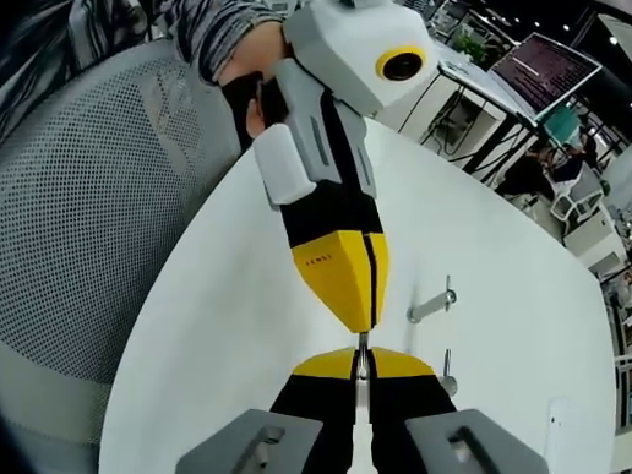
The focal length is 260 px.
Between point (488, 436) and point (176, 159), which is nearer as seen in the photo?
point (488, 436)

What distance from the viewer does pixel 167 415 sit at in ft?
0.47

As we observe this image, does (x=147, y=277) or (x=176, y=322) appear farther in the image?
(x=147, y=277)

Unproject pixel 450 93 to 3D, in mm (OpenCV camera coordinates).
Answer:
(919, -1028, 1454)

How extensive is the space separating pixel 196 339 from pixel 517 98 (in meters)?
0.73

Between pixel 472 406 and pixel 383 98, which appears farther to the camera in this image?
pixel 472 406

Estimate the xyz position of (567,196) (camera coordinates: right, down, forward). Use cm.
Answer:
(214.2, -35.3, 141.7)

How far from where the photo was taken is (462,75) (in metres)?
0.35

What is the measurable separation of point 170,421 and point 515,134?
7.116 feet

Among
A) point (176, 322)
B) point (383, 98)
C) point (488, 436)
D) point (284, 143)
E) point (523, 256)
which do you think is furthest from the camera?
point (523, 256)

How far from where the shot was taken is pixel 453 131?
6.698 ft

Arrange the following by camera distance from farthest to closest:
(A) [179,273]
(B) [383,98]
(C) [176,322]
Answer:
(A) [179,273], (C) [176,322], (B) [383,98]

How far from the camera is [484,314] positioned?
0.28m

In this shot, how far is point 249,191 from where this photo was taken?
28.2 centimetres

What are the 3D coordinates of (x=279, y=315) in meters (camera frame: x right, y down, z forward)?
(-0.033, 0.069, 0.221)

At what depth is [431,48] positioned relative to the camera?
0.330ft

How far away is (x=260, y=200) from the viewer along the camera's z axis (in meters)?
0.28

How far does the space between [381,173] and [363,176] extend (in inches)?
9.62

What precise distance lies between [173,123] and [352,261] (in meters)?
0.22

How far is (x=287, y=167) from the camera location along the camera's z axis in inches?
3.75

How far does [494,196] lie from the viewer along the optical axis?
45.9 cm

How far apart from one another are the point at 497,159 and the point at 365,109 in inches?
78.67

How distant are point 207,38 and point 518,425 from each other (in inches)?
20.61
